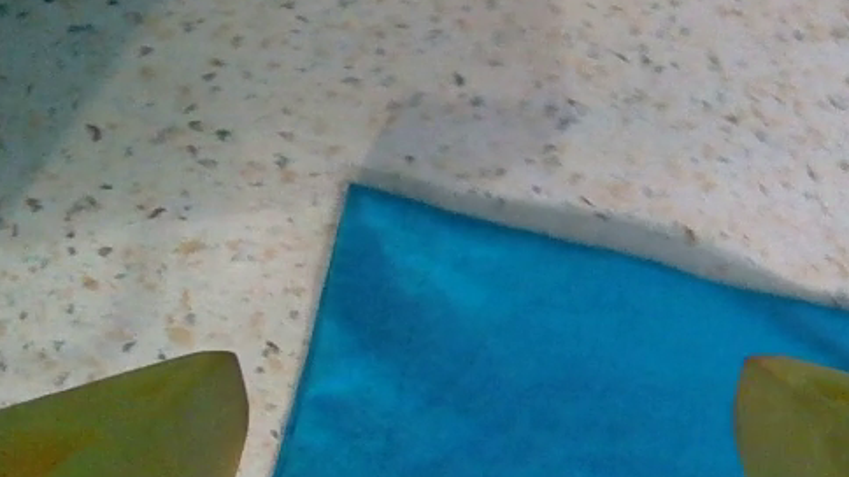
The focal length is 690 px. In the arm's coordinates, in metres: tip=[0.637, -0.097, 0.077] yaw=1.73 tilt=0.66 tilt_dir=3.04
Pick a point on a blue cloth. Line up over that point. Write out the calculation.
Blue cloth: pixel (518, 395)
Where the gripper would land: (437, 340)
Offset right in the picture ≈ 0.018 m
Offset up in the picture ≈ -0.012 m
Picture right, in the arm's axes = (cos(yaw), sin(yaw)) = (cos(1.73), sin(1.73)) = (-0.159, 0.987)
Picture up, in the arm's axes = (-sin(yaw), cos(yaw)) = (-0.987, -0.159)
Move = offset right · picture right + offset up · picture up = 0.018 · (-0.159, 0.987) + (-0.012) · (-0.987, -0.159) = (0.009, 0.020) m
Target = tip + move = (0.637, -0.097) + (0.009, 0.020) = (0.646, -0.077) m
Length of the move = √(0.009² + 0.020²) = 0.022 m
Lined up before the move (within 0.02 m)? 0.022 ≥ 0.02, so no
